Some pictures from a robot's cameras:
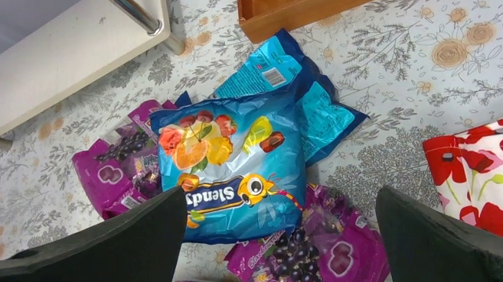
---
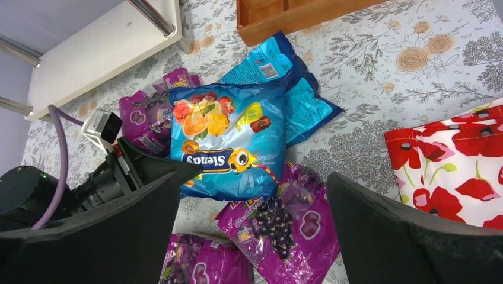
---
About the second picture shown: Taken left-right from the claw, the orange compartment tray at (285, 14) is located 2 in right.
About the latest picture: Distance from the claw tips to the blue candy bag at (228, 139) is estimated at 8 in.
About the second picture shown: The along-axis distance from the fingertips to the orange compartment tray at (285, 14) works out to 14 in.
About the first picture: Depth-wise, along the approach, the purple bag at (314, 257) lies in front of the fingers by 2 in.
